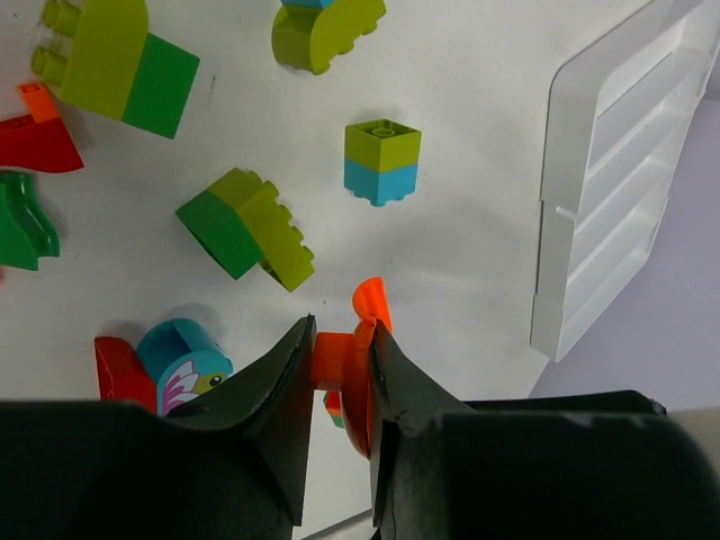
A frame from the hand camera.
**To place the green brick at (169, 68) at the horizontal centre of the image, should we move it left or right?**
Right

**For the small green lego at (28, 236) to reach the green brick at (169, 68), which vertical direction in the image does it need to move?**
Up

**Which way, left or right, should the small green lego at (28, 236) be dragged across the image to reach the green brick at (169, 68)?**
Right

